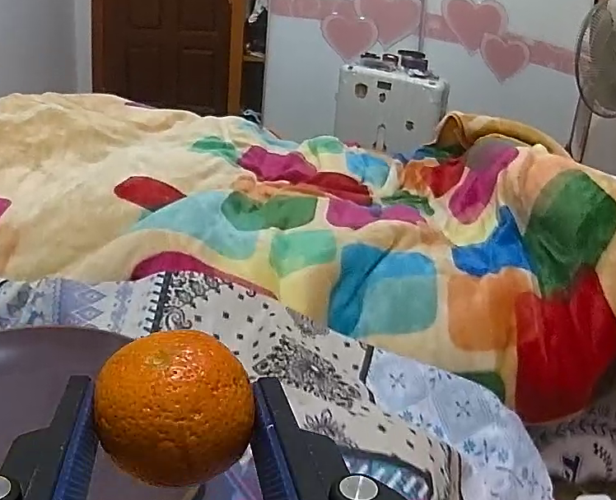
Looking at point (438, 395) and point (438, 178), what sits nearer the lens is point (438, 395).
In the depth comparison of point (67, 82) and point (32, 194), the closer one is point (32, 194).
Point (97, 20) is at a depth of 241 centimeters.
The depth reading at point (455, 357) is 48 centimeters.
